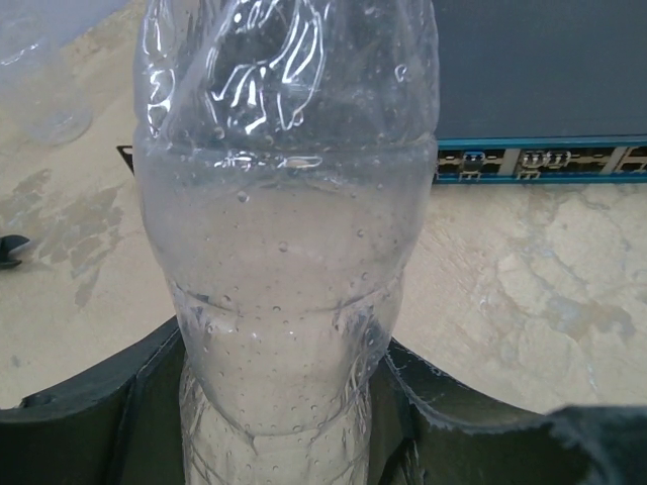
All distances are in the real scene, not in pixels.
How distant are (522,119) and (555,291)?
4.70 inches

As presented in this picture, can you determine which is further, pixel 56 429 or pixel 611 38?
pixel 611 38

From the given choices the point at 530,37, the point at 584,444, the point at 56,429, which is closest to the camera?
the point at 584,444

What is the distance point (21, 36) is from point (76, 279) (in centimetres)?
20.9

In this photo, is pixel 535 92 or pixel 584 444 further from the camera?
pixel 535 92

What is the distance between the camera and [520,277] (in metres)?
0.287

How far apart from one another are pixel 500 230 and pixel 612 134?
0.091 m

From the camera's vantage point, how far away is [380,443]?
3.80 inches

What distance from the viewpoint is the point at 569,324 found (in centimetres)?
26.7

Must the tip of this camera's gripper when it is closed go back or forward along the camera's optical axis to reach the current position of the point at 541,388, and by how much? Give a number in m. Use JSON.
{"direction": "forward", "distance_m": 0.101}

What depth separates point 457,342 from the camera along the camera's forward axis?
26.7cm

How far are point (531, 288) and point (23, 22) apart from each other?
43.6 cm

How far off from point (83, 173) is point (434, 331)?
1.100 feet

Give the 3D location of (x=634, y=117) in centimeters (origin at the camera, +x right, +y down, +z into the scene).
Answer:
(20.5, -8.2, 29.8)

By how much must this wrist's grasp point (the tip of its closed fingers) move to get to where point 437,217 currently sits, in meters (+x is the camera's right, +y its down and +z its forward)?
(0.097, -0.043, 0.173)

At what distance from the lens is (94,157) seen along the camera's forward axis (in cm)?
40.2

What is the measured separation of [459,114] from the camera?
318 millimetres

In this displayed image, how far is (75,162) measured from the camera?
0.400 metres

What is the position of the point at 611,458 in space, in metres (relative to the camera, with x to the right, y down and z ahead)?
(0.021, 0.016, 0.032)

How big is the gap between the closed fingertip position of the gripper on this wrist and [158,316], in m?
0.182

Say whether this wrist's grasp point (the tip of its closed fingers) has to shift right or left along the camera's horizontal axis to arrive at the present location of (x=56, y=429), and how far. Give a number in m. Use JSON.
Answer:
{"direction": "left", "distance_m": 0.021}

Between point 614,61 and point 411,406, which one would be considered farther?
point 614,61

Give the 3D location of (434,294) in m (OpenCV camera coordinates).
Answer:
(0.071, 0.034, 0.286)

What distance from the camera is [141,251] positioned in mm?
332

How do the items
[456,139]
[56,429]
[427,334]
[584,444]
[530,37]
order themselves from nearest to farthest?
[584,444], [56,429], [427,334], [456,139], [530,37]

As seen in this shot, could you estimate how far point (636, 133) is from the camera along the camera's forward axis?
291 mm

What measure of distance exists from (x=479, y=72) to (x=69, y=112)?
0.372 metres
